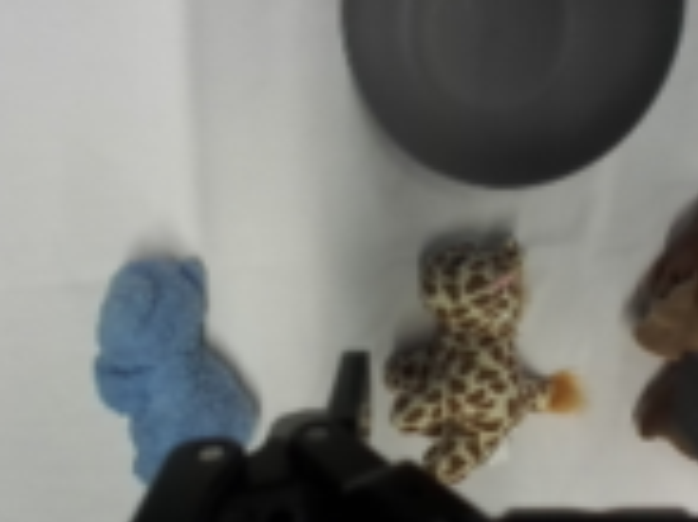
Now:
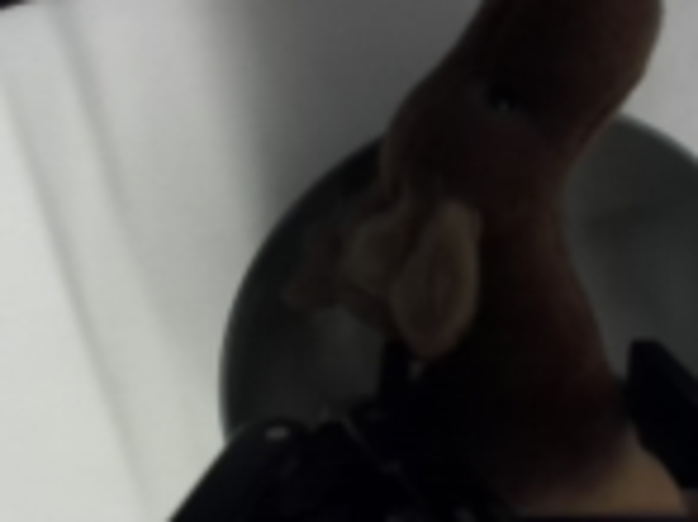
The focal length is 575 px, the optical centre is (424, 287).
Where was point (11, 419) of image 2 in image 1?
[173, 24]
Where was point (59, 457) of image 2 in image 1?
[198, 62]
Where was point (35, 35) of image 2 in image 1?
out of view
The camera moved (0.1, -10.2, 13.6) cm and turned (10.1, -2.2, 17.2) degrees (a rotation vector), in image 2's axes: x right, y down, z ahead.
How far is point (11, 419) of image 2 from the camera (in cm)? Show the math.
In image 1: (173, 24)
Lens distortion: small
Without the rotation = (173, 24) rotated by (-10.1, 2.2, -17.2) degrees = (163, 215)
Shift in y = 215 - 419 = -204 px
Pixels from centre = 215 - 287 = -72 px
Depth = (focal length * move down - pixels from centre * move ahead) / shift = (575 * (-10.2) - (-72) * 13.6) / (-204) = (-5865 - (-979.2)) / (-204) = -4885.8 / (-204) = 23.9 cm
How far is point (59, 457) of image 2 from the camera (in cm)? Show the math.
In image 1: (198, 62)
Lens distortion: small
Without the rotation = (198, 62) rotated by (-10.1, 2.2, -17.2) degrees = (193, 241)
Shift in y = 241 - 457 = -216 px
Pixels from centre = 241 - 287 = -46 px
Depth = (focal length * move down - pixels from centre * move ahead) / shift = (575 * (-10.2) - (-46) * 13.6) / (-216) = (-5865 - (-625.6)) / (-216) = -5239.4 / (-216) = 24.3 cm
